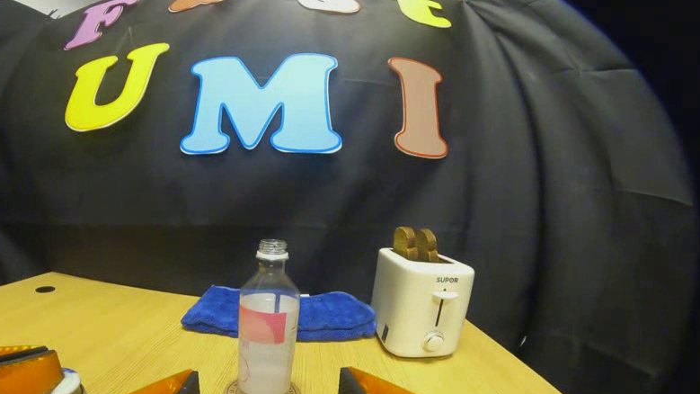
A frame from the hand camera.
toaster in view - yes
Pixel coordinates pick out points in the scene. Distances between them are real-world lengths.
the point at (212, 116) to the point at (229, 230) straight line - 30.6 cm
